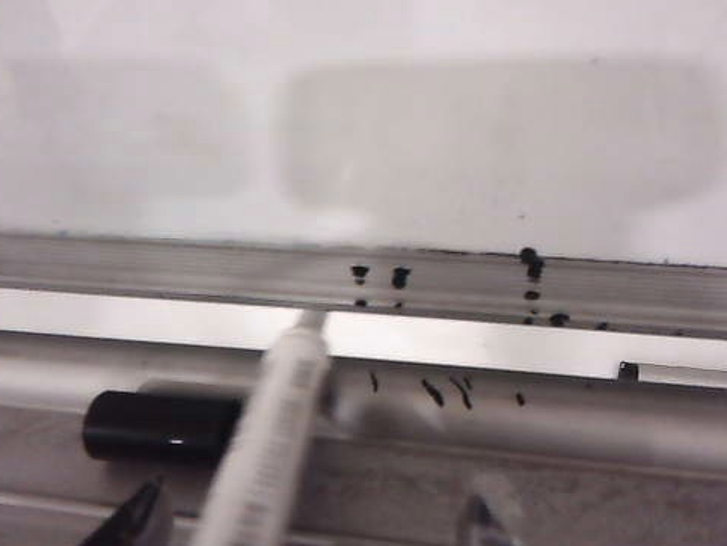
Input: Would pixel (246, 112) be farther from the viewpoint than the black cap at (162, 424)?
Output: Nope.
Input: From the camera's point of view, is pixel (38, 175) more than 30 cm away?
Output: Nope.
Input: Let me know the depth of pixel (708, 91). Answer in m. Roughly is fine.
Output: 0.11 m.
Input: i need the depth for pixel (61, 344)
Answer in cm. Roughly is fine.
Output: 18 cm.
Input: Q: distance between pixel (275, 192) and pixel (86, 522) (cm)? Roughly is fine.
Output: 8 cm.
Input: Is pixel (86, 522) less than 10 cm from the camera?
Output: Nope.
